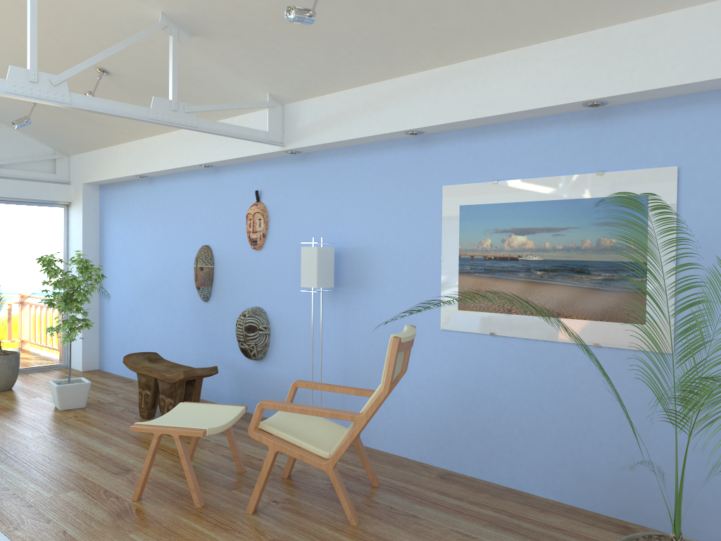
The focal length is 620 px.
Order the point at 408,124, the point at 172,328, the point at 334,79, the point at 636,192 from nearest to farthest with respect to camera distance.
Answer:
the point at 636,192 < the point at 408,124 < the point at 334,79 < the point at 172,328

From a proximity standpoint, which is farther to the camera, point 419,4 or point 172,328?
point 172,328

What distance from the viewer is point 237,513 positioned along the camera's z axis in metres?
3.33

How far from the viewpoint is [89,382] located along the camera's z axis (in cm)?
558

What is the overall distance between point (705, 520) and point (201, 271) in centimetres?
437

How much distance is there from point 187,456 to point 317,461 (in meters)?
0.76

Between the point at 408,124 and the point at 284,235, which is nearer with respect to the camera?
the point at 408,124

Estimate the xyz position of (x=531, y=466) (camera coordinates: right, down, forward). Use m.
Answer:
(1.00, 1.15, 3.67)

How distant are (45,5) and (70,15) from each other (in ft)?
0.56

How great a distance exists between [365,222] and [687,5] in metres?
2.38

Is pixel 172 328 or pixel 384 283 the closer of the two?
pixel 384 283

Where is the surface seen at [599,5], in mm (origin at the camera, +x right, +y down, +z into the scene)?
(1158, -1281, 3026)

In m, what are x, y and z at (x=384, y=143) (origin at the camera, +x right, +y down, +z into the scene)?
(0.17, -0.90, 4.41)

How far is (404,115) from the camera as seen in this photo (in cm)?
403

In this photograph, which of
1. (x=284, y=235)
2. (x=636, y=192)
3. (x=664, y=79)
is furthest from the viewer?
(x=284, y=235)

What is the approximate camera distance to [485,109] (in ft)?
11.9

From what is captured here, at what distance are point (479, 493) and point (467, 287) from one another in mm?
1235

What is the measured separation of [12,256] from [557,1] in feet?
21.4

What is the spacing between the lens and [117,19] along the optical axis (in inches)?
169

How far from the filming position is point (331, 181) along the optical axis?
4771 millimetres

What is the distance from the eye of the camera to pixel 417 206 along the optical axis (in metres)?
4.21

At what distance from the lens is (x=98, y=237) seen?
743cm

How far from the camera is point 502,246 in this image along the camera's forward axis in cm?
377
